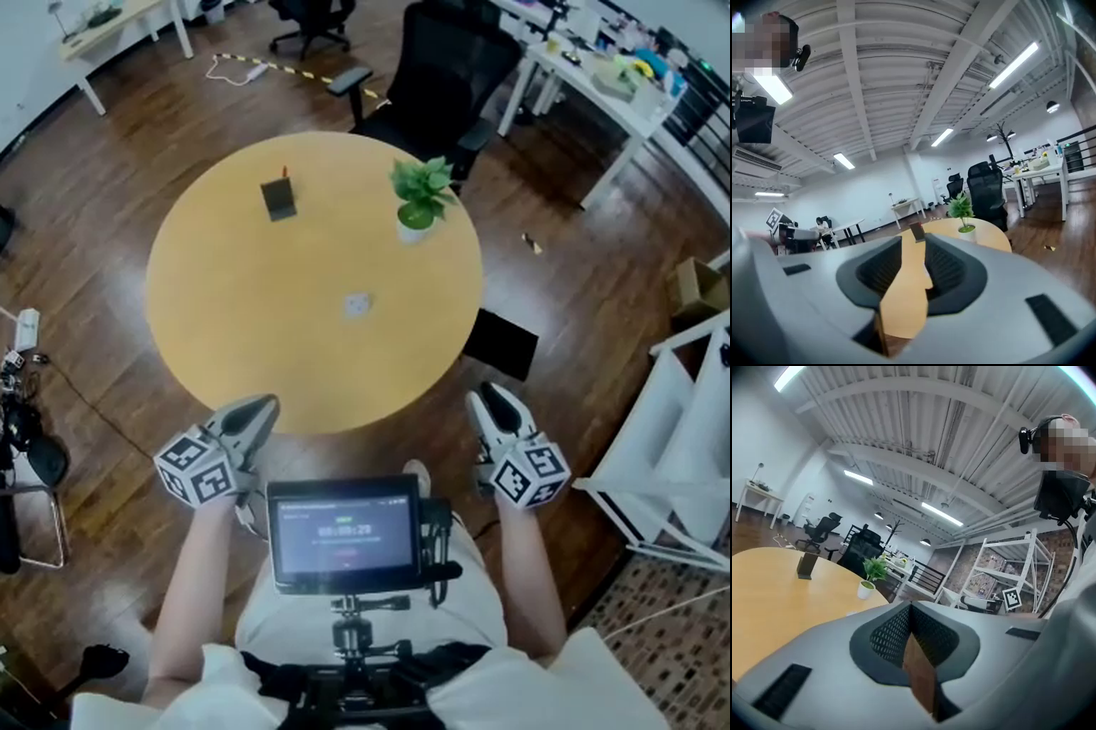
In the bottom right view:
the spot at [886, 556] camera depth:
2.48 m
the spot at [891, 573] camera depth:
4.05 m
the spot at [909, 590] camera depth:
3.65 m
